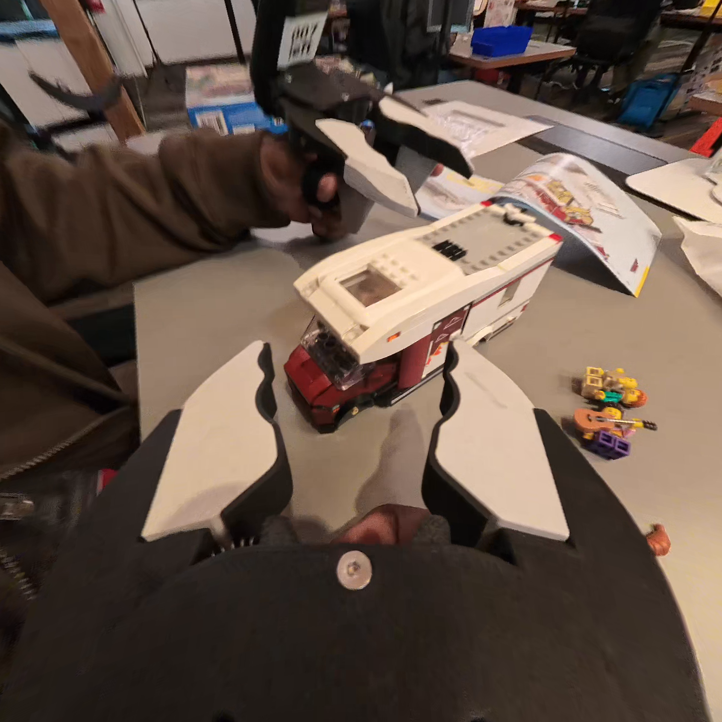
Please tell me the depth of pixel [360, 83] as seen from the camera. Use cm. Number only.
23.6
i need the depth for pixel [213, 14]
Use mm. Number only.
4412
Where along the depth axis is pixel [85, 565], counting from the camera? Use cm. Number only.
5.4
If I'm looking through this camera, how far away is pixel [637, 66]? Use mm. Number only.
2948
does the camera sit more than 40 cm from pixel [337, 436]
no
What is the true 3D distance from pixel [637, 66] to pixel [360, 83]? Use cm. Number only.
464.7
